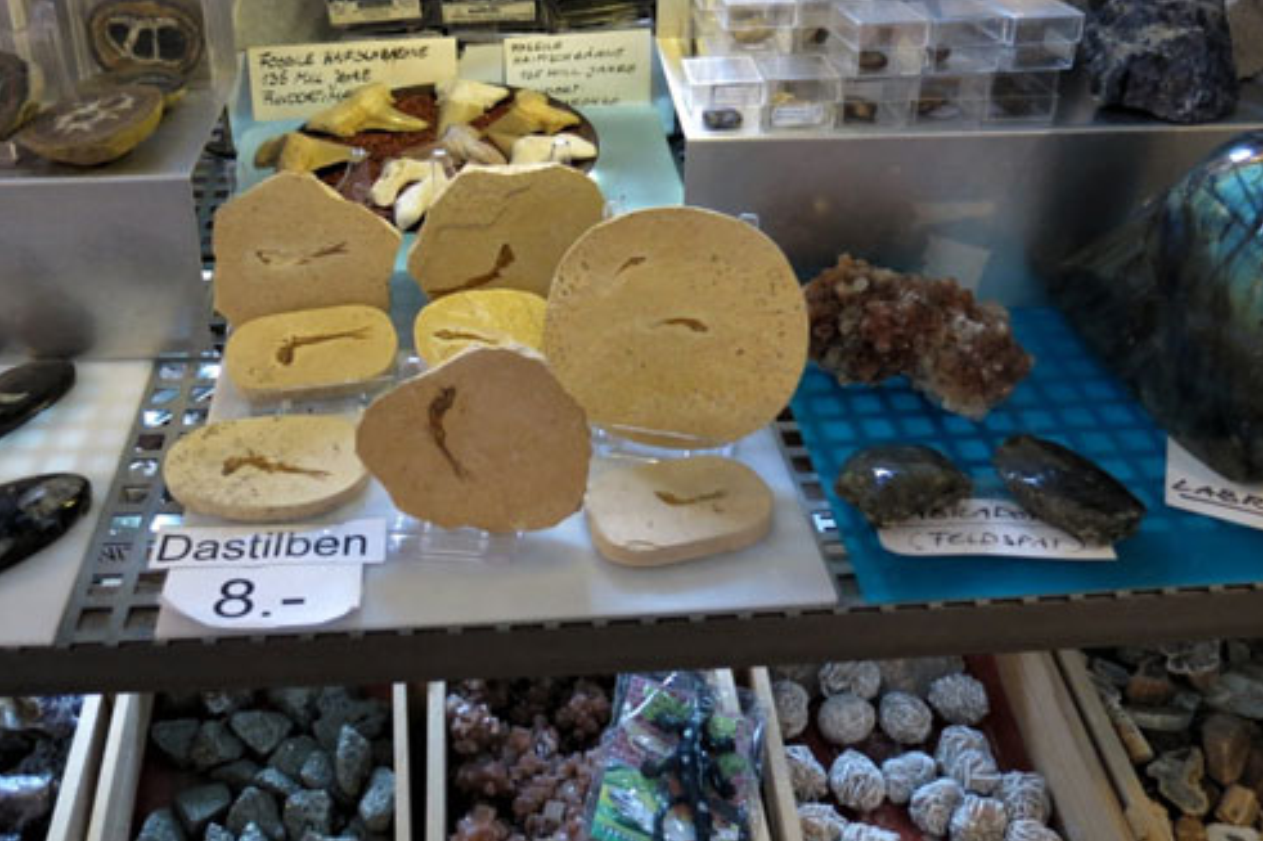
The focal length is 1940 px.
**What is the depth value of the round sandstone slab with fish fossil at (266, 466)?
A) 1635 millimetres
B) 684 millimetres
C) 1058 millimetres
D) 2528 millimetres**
B

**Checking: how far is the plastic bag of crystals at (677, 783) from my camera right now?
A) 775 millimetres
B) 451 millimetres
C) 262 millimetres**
A

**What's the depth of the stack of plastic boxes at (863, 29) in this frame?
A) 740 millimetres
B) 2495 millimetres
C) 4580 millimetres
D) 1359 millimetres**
A

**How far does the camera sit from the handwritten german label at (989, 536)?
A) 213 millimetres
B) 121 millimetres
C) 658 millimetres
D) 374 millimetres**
C

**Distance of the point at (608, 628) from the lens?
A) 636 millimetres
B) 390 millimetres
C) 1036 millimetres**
A

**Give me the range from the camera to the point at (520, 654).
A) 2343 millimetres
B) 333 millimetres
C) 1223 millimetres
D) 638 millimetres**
D

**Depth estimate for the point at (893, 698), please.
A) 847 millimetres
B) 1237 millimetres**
A

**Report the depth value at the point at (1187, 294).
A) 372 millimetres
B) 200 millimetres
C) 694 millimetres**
C

